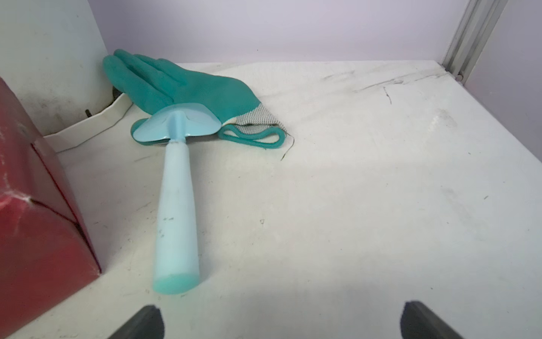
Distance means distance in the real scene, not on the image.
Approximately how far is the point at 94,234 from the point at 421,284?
22.1 cm

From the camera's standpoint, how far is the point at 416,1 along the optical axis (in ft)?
1.160

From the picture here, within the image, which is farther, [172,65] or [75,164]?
[172,65]

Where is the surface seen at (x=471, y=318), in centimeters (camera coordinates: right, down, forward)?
(11.6, 8.0, 14.3)

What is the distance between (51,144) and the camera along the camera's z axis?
22.8 centimetres

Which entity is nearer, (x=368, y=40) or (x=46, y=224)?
(x=46, y=224)

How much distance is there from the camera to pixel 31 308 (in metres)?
0.142

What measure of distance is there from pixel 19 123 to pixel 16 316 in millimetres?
100

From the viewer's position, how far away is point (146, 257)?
169 mm

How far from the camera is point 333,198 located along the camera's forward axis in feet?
0.663

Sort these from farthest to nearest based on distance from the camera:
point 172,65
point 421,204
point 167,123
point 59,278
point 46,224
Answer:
point 172,65 → point 167,123 → point 421,204 → point 59,278 → point 46,224

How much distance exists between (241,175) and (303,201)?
0.058 metres

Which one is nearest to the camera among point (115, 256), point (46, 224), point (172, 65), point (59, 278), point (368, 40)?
point (46, 224)

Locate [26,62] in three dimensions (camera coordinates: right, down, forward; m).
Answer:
(-0.193, -0.078, 0.207)

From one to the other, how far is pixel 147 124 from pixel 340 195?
17.5 cm

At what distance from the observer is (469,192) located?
0.677 feet

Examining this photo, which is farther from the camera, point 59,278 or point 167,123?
point 167,123

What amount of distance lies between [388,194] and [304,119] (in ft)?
0.376

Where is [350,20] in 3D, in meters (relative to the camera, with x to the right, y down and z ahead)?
(0.117, -0.201, 0.368)

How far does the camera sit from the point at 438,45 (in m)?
0.392

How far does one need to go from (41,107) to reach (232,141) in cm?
16.7

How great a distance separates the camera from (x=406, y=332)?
0.091m

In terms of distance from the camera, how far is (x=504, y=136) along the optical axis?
25.6 centimetres
